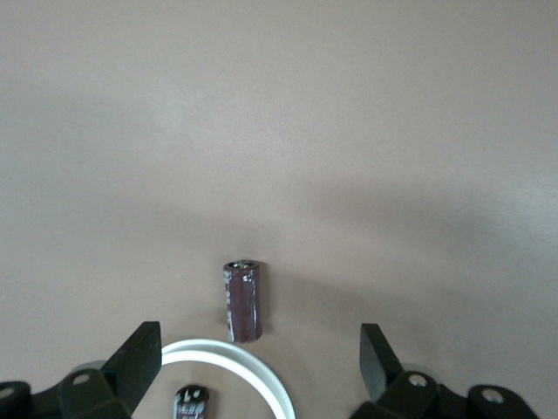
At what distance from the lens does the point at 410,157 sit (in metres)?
0.259

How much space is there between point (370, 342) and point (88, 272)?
283 millimetres

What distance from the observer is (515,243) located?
0.255 m

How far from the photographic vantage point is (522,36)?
238 mm

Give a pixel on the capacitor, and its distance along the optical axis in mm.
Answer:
(244, 301), 266 mm

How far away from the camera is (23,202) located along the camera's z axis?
315 millimetres

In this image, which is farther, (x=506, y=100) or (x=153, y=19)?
(x=153, y=19)

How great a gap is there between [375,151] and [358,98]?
0.043 m

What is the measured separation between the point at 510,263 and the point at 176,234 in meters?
0.272

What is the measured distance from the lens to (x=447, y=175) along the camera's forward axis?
257 millimetres

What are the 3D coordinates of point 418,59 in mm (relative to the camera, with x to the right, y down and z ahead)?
(102, -114, 250)

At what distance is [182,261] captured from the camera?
11.75 inches

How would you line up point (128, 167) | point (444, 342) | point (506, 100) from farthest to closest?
1. point (128, 167)
2. point (444, 342)
3. point (506, 100)

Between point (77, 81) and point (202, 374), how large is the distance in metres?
0.285

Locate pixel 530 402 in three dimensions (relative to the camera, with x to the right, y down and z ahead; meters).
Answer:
(0.199, 0.151, 0.268)

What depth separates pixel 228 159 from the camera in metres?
0.281

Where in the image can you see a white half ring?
[235,362]

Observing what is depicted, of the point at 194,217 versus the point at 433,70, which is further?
the point at 194,217

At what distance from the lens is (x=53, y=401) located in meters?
0.101
